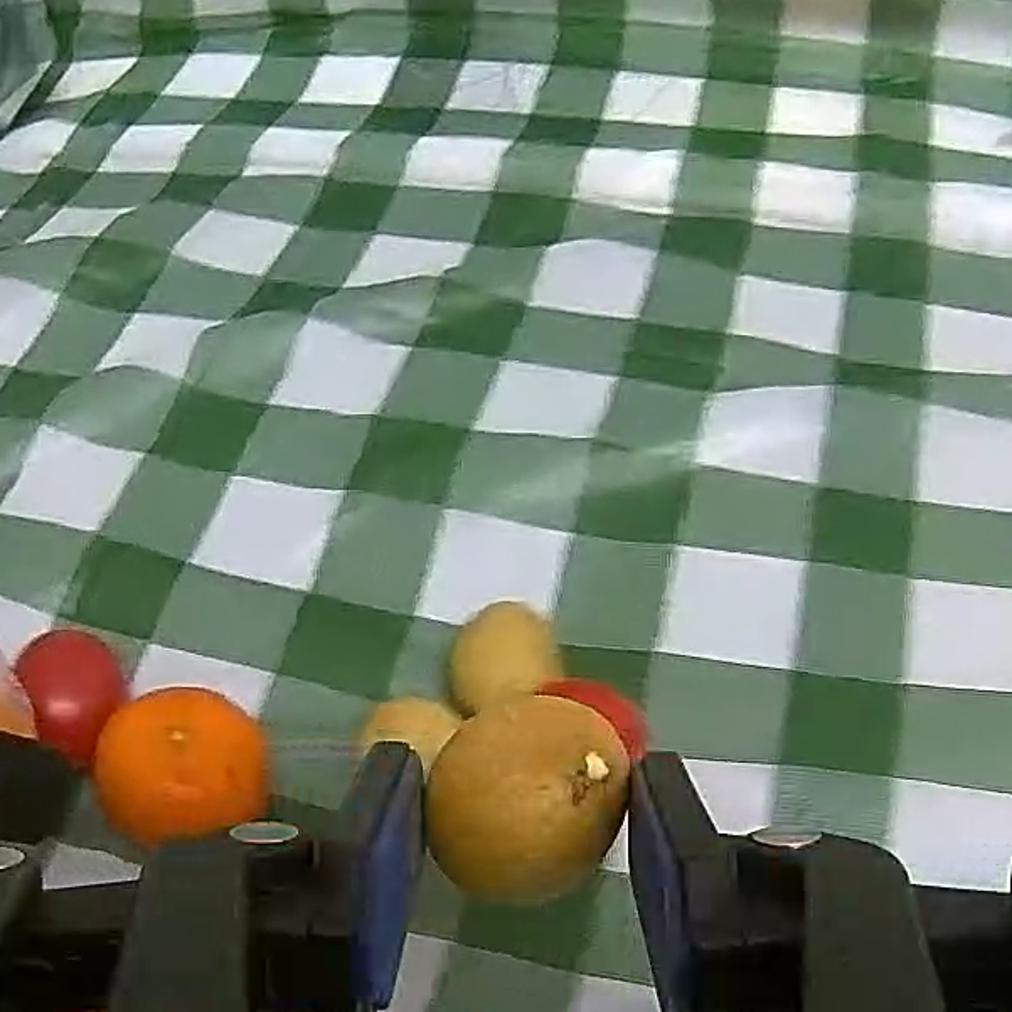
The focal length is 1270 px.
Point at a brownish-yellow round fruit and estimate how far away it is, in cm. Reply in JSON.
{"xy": [524, 795], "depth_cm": 13.2}
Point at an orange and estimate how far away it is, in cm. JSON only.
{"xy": [179, 765], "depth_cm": 25.2}
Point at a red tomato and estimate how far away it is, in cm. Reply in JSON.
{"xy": [66, 674], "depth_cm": 27.2}
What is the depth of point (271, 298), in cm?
39.2
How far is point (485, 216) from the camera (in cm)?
41.9
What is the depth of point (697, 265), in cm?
39.7
